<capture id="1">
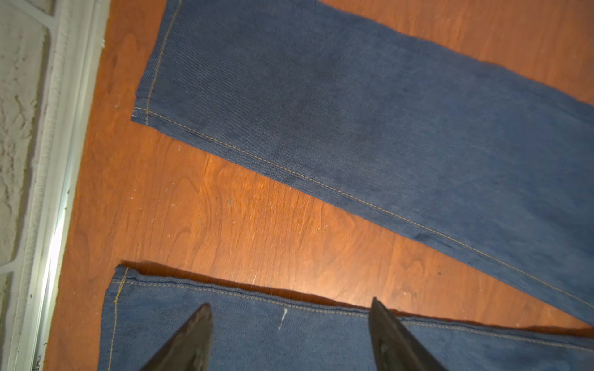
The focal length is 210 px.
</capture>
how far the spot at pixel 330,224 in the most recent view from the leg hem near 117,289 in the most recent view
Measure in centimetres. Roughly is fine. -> Around 23 cm
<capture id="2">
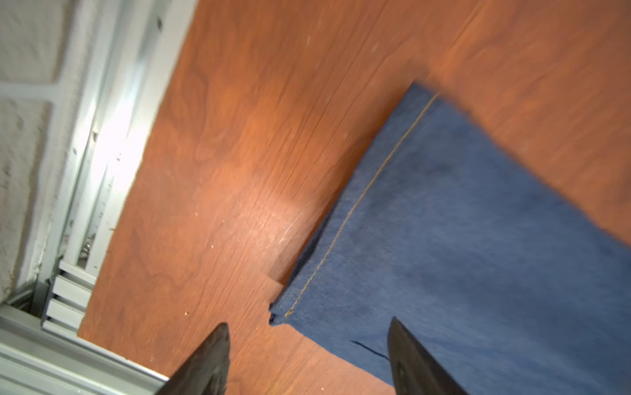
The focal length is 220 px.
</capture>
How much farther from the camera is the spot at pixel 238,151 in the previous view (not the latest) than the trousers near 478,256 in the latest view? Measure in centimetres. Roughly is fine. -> 6 cm
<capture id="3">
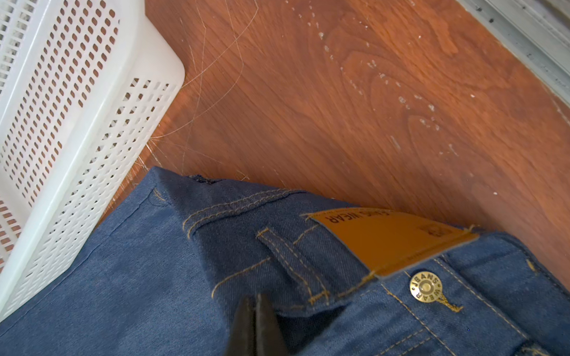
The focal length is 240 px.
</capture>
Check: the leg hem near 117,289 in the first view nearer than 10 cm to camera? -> Nope
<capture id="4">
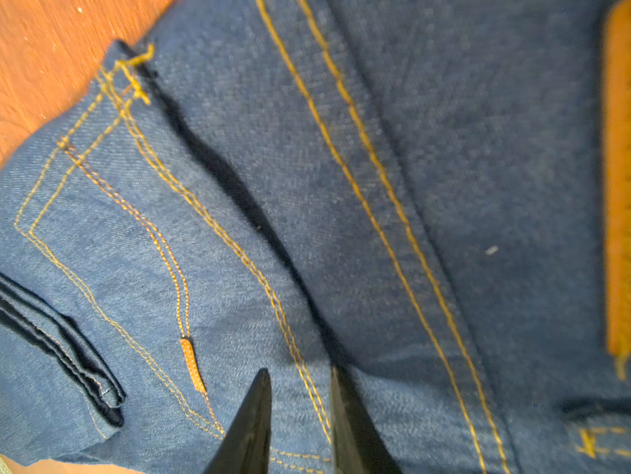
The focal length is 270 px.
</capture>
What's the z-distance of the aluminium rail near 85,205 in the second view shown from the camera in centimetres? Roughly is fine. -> Around 17 cm
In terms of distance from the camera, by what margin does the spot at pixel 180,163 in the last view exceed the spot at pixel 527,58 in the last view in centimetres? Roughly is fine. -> Around 3 cm
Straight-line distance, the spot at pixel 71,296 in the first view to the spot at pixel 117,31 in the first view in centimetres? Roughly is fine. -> Around 26 cm
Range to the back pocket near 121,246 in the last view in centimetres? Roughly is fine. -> Around 12 cm
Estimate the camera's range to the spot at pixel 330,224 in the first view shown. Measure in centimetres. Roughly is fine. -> Around 22 cm
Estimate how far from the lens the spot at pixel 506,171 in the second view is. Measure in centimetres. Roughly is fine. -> Around 14 cm
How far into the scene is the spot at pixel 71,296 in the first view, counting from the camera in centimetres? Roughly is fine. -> Around 22 cm
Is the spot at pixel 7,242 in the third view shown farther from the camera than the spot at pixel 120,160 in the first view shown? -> Yep
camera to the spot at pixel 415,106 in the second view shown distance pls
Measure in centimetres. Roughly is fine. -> Around 13 cm
